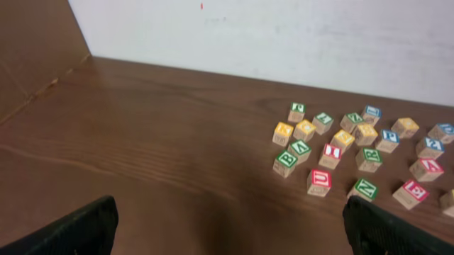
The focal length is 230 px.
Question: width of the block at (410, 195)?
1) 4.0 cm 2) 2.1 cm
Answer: 1)

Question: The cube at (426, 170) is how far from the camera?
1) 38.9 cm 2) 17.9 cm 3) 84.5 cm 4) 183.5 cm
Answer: 1)

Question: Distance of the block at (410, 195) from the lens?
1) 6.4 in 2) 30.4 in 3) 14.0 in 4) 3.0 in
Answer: 3)

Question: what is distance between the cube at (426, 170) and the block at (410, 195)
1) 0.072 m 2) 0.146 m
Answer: 1)

